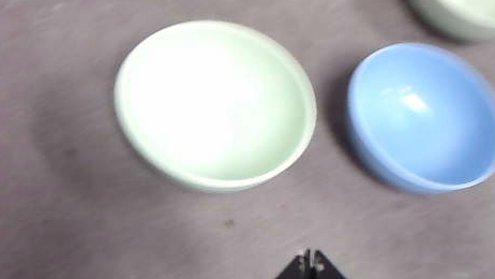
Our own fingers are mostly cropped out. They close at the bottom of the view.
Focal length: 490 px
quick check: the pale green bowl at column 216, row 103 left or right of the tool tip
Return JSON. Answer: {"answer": "left"}
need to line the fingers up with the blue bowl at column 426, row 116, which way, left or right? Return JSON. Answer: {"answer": "right"}
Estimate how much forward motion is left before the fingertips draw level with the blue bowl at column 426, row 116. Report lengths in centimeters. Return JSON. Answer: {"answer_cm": 32.5}
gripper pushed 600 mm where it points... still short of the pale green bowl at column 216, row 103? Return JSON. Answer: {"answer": false}
